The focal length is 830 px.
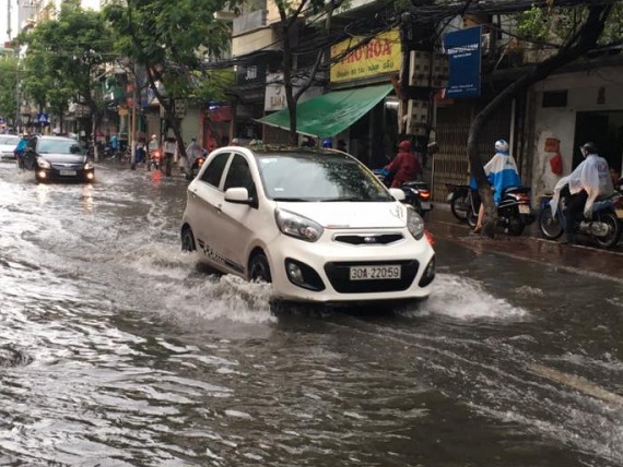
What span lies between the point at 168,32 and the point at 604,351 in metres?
20.4

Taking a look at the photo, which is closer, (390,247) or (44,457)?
(44,457)

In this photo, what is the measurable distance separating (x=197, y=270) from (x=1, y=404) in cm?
497

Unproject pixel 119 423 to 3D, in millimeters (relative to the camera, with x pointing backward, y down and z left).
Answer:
(-4699, 1084, 1090)

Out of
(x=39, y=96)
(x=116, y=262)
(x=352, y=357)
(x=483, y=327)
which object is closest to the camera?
(x=352, y=357)

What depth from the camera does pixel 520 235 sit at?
15.0 m

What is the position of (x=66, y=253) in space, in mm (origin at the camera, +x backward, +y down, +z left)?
(-11482, 281, 3410)

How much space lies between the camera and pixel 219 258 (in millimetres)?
8945

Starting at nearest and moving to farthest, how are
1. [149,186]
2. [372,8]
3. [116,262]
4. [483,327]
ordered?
[483,327] → [116,262] → [372,8] → [149,186]

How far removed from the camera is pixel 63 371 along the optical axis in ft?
18.8

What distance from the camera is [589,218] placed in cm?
1315

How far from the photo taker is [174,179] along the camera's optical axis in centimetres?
3251

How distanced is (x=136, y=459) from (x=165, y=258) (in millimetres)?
6480

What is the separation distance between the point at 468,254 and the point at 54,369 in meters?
7.94

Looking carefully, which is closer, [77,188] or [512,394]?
[512,394]

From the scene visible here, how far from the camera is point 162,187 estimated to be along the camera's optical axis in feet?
89.6

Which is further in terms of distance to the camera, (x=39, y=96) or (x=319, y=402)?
(x=39, y=96)

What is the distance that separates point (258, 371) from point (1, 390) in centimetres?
169

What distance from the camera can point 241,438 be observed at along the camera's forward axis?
14.8ft

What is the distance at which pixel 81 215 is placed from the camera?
55.3 feet

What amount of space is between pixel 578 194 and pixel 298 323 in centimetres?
746

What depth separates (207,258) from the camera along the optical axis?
30.9 feet

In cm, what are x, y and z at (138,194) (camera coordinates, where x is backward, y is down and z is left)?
(-2353, -110, 493)
